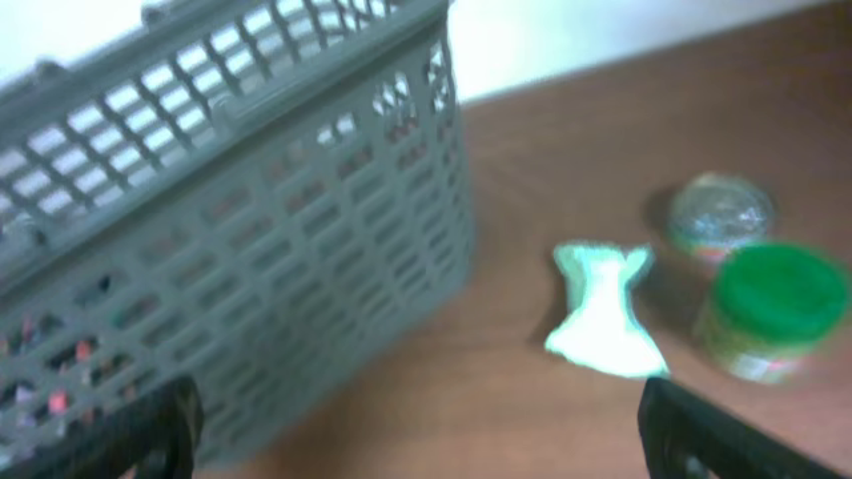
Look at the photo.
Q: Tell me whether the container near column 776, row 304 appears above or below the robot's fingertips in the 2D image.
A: Above.
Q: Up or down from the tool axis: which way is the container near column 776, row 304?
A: Down.
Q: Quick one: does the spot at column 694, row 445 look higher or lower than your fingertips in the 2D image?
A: Lower.
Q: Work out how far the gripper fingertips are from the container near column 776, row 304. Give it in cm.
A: Around 27.3 cm.
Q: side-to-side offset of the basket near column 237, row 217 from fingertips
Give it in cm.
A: Left by 9.7 cm.
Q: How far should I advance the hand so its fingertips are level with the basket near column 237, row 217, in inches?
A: Around 5.4 in.
